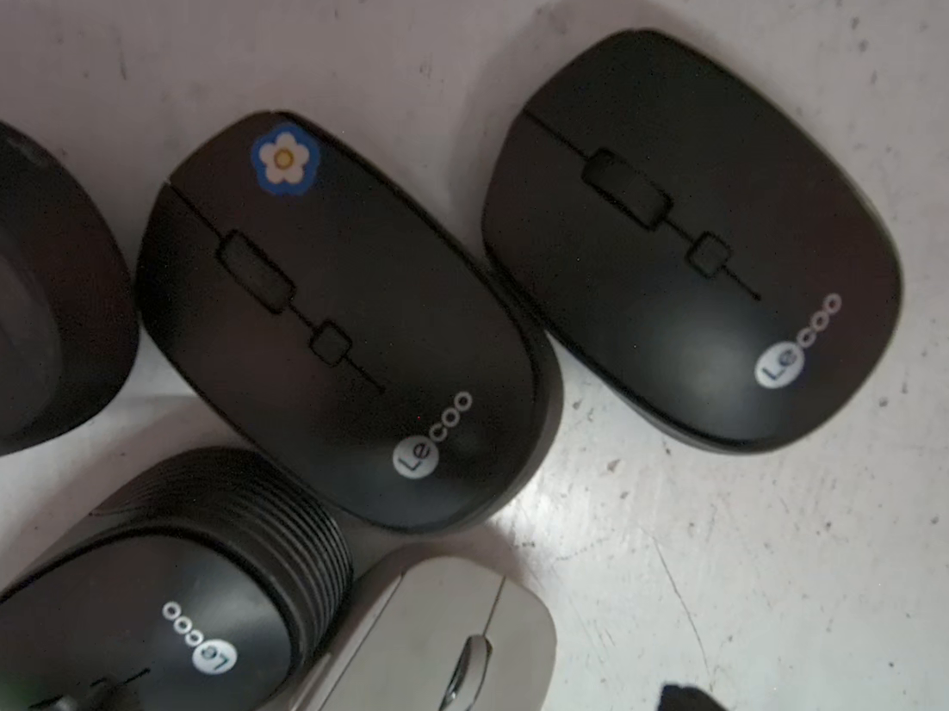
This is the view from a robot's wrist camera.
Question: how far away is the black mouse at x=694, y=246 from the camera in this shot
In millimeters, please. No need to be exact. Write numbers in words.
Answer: One hundred twelve millimetres.

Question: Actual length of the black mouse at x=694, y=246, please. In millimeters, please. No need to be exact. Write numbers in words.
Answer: Eighty-seven millimetres.

